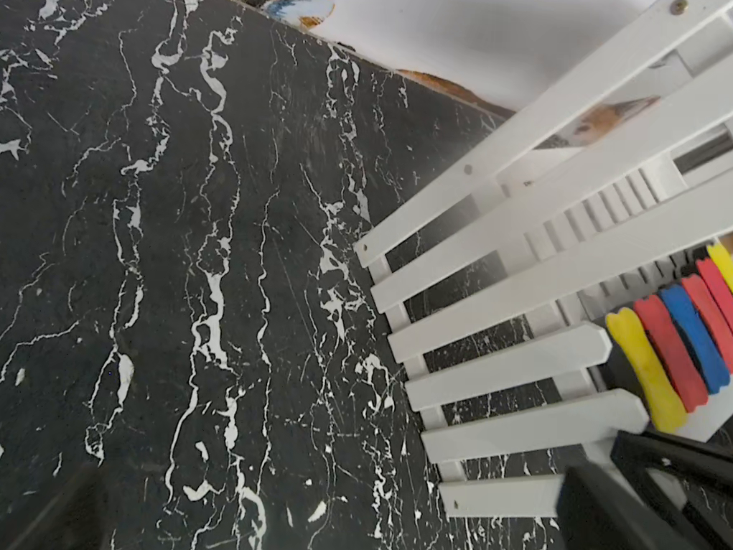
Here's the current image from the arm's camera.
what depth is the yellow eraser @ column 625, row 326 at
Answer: 30.8 centimeters.
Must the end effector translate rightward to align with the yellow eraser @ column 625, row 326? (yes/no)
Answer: Yes.
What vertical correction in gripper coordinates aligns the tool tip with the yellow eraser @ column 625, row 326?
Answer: 11.0 centimeters down.
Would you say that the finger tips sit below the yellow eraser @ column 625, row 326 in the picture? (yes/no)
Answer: Yes.
